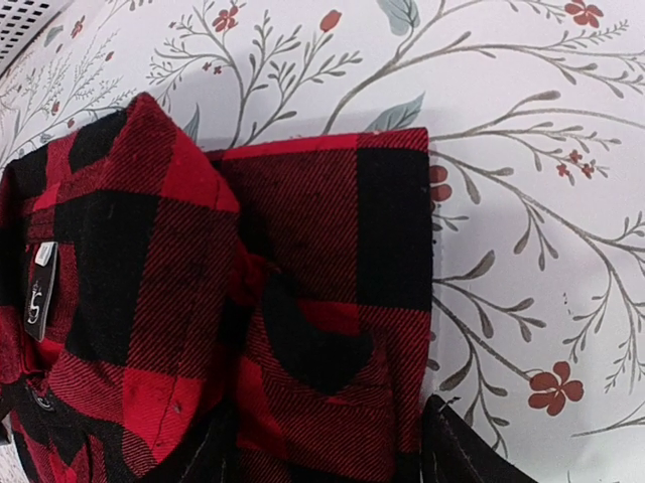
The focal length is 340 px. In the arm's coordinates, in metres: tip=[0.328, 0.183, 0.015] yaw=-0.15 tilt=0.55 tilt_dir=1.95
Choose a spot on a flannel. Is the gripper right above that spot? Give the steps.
Flannel: pixel (236, 337)
Going straight down, the gripper lands at: (328, 415)
Gap right in the picture ≈ -0.019 m
Gap up in the picture ≈ 0.027 m
Picture right, in the arm's axes = (cos(yaw), sin(yaw)) = (cos(-0.15), sin(-0.15)) = (0.989, -0.149)
Picture up, in the arm's axes = (-sin(yaw), cos(yaw)) = (0.149, 0.989)
Move = gap right * picture right + gap up * picture up = -0.019 * (0.989, -0.149) + 0.027 * (0.149, 0.989) = (-0.015, 0.030) m
Goal = tip + move = (0.328, 0.183) + (-0.015, 0.030) = (0.313, 0.213) m
Distance to move = sqrt((-0.015)^2 + 0.030^2) = 0.034 m
Lined up (within 0.02 m)? 0.034 >= 0.02, so no
